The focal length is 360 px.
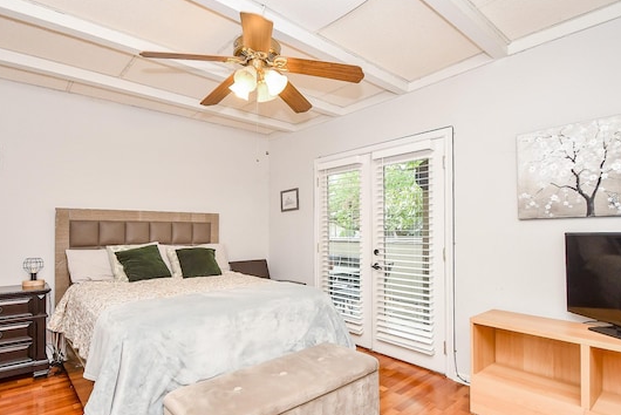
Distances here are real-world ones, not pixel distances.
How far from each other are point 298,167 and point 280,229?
2.97 ft

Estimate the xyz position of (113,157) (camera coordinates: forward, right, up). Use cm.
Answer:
(389, -214, 53)

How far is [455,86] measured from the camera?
3175 millimetres

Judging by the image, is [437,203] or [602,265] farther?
[437,203]

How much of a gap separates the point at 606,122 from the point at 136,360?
3.14m

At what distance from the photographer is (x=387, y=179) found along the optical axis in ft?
12.0

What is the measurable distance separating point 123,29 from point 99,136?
1598 millimetres

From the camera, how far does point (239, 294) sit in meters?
2.61

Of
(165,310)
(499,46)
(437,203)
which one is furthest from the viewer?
(437,203)

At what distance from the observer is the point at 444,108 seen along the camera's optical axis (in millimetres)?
3243

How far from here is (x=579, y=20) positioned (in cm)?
248

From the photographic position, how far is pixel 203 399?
67.9 inches

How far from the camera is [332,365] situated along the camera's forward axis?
2.15 metres

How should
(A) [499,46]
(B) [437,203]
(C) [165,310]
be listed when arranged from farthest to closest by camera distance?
(B) [437,203] > (A) [499,46] > (C) [165,310]

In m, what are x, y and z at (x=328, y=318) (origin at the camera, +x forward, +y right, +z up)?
(2.72, 0.14, -0.86)

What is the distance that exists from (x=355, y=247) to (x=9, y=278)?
336 cm

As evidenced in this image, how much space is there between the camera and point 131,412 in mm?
1757

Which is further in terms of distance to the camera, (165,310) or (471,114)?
(471,114)

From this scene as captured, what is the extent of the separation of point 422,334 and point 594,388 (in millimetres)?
1343

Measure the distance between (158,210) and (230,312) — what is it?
2.41 meters

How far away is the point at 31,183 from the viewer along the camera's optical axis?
3410mm

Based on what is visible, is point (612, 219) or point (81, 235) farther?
point (81, 235)

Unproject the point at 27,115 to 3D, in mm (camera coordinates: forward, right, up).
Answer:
(3419, -2690, 869)
